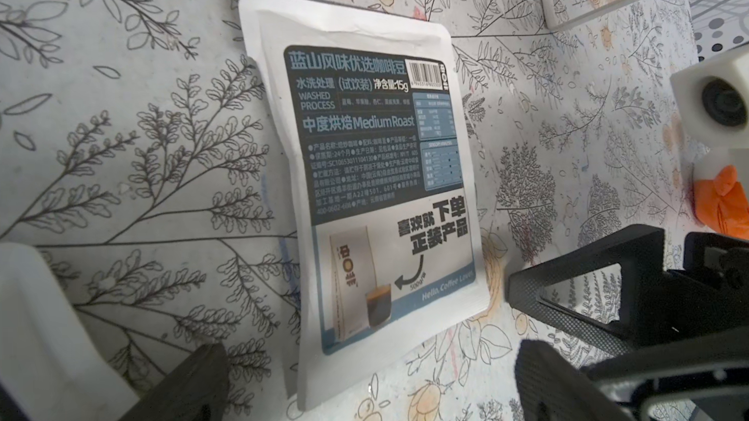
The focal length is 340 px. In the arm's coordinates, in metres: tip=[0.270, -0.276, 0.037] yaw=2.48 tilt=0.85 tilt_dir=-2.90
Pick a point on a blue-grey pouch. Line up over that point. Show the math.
Blue-grey pouch: pixel (379, 181)
Spot straight below the gripper: (333, 338)
Gap right in the picture ~ 0.016 m
Gap up in the picture ~ 0.048 m
Picture right, in the arm's axes = (cos(yaw), sin(yaw)) = (cos(2.48), sin(2.48)) = (-0.789, 0.614)
Picture up, in the arm's axes = (-sin(yaw), cos(yaw)) = (-0.614, -0.789)
Move = gap right * picture right + gap up * picture up = 0.016 * (-0.789, 0.614) + 0.048 * (-0.614, -0.789) = (-0.042, -0.028) m
Target = tip + move = (0.270, -0.276) + (-0.042, -0.028) = (0.228, -0.304) m
Distance to move = sqrt((-0.042)**2 + (-0.028)**2) = 0.050 m
Lined up before the move (within 0.02 m)? 0.050 >= 0.02, so no
